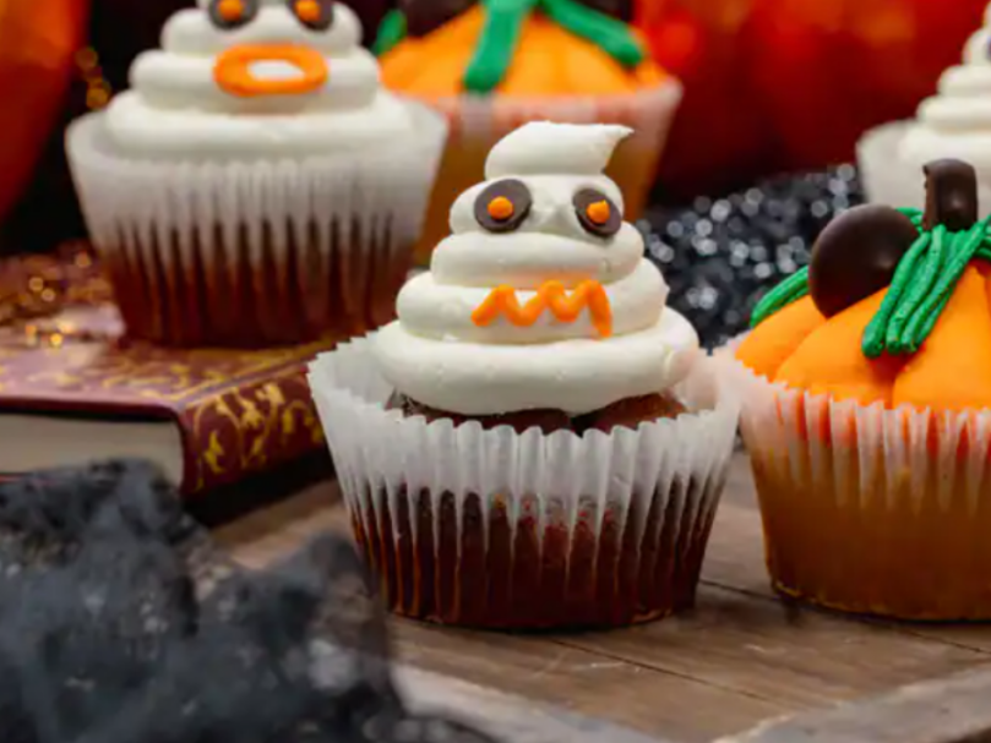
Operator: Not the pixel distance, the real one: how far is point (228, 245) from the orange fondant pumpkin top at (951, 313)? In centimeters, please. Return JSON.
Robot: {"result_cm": 17.6}
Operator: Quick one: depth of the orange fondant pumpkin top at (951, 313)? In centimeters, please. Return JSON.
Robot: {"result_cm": 49.3}
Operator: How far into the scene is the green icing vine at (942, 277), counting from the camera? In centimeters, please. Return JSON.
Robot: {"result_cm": 49.5}
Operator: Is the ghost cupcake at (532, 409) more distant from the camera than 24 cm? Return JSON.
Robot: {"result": true}
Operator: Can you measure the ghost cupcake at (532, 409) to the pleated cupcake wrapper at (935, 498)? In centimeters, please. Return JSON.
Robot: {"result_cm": 6.8}
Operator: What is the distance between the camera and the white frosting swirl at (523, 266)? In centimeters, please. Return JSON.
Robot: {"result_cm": 48.4}
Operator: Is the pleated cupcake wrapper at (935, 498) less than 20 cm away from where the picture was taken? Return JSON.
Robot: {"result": false}
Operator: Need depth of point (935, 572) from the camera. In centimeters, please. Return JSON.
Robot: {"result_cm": 49.8}
